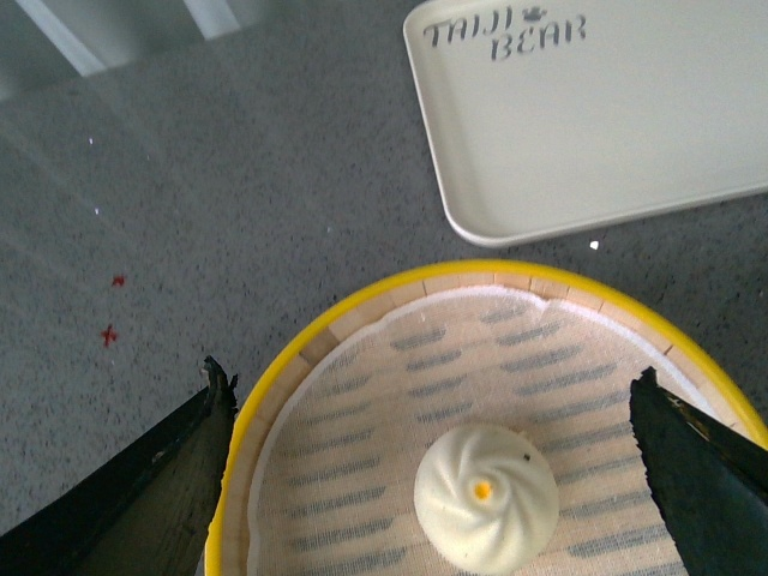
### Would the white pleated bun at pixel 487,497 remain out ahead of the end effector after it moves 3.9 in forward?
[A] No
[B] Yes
[A] No

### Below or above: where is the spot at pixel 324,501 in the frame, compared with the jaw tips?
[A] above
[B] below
[B] below

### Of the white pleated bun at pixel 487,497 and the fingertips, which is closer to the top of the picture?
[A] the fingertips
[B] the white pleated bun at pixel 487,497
[A] the fingertips

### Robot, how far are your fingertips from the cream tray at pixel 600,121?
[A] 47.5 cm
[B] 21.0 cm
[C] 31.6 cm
[C] 31.6 cm

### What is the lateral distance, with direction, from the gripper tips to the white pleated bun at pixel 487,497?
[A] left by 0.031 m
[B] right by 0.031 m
[B] right by 0.031 m

